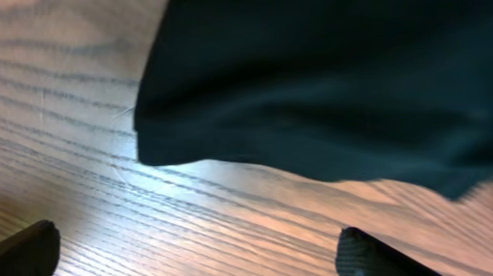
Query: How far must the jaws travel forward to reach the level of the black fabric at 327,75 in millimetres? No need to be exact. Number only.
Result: 50
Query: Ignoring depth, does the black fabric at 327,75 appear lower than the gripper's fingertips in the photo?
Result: no
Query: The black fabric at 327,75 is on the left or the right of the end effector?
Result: right
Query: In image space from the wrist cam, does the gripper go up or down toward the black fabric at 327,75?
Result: up
